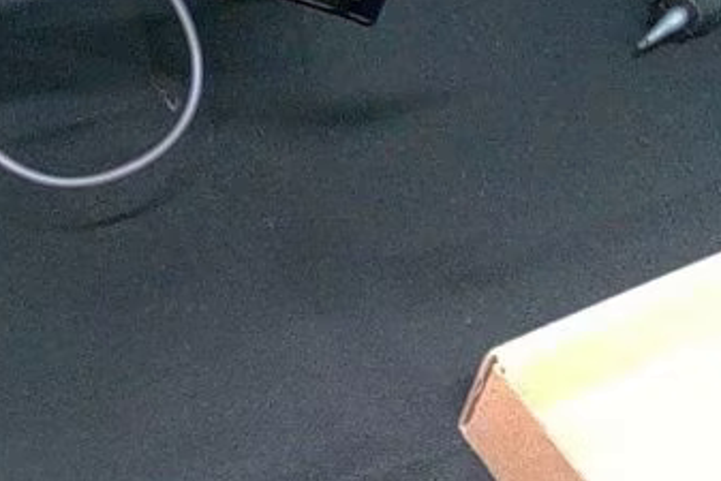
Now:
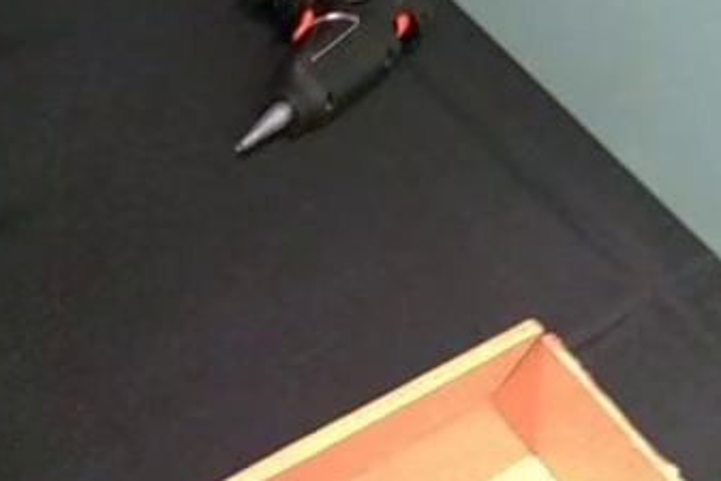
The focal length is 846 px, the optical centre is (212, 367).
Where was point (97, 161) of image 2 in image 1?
[513, 57]
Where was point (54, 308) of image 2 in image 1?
[501, 162]
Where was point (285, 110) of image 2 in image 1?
[682, 12]
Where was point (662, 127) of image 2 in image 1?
out of view
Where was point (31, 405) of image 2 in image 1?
[496, 229]
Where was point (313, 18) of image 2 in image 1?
out of view
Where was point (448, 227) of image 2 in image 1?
out of view
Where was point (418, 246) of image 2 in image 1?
out of view
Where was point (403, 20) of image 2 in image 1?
out of view
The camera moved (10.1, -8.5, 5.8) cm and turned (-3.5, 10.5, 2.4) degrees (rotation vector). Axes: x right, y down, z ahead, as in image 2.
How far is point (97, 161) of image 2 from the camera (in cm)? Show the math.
In image 1: (513, 57)
Lens distortion: small
With the camera's turn undone = (513, 57) rotated by (3.5, -10.5, -2.4) degrees = (339, 4)
Parallax in x = 339 - 97 = 242 px
Pixels from centre = 339 - 212 = 127 px
Depth = (focal length × move right - pixels from centre × move ahead) / parallax = (846 × 10.1 - 127 × 5.8) / 242 = (8544.6 - 736.6) / 242 = 7808 / 242 = 32.3 cm
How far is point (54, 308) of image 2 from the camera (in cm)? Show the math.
In image 1: (501, 162)
Lens distortion: small
With the camera's turn undone = (501, 162) rotated by (3.5, -10.5, -2.4) degrees = (330, 108)
Parallax in x = 330 - 54 = 276 px
Pixels from centre = 330 - 212 = 118 px
Depth = (focal length × move right - pixels from centre × move ahead) / parallax = (846 × 10.1 - 118 × 5.8) / 276 = (8544.6 - 684.4) / 276 = 7860.2 / 276 = 28.5 cm
